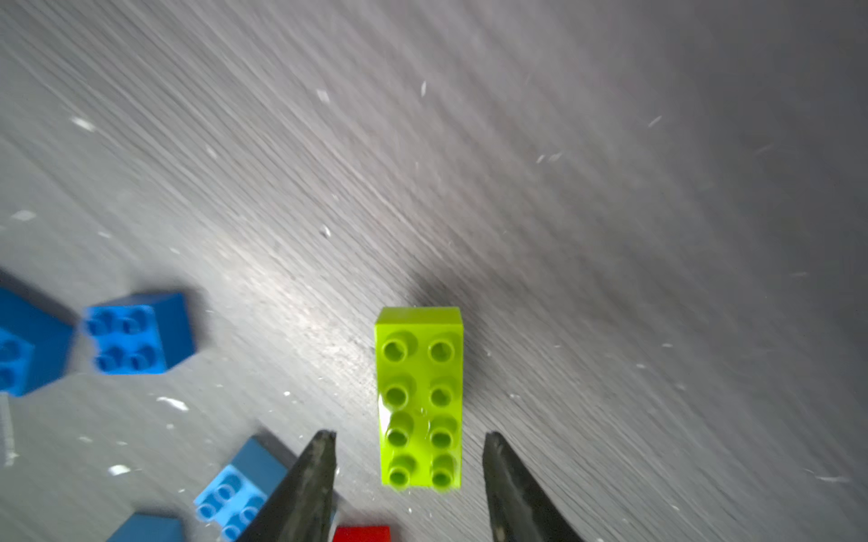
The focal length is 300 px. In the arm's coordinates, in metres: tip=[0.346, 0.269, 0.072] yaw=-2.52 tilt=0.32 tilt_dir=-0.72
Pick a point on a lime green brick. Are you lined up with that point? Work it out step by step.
Lime green brick: at (419, 399)
Spot straight below the gripper: (428, 417)
Gap right in the picture ≈ -0.004 m
Gap up in the picture ≈ 0.007 m
Picture right, in the arm's axes = (cos(yaw), sin(yaw)) = (cos(-2.52), sin(-2.52)) = (-0.813, -0.582)
Picture up, in the arm's axes = (-sin(yaw), cos(yaw)) = (0.582, -0.813)
Move = gap right × picture right + gap up × picture up = -0.004 × (-0.813, -0.582) + 0.007 × (0.582, -0.813) = (0.007, -0.003) m
New position = tip + move = (0.346, 0.269) + (0.007, -0.003) = (0.353, 0.266) m
Length of the move = √(0.007² + (-0.003)²) = 0.008 m
Lined up (within 0.02 m)? 0.008 < 0.02, so yes
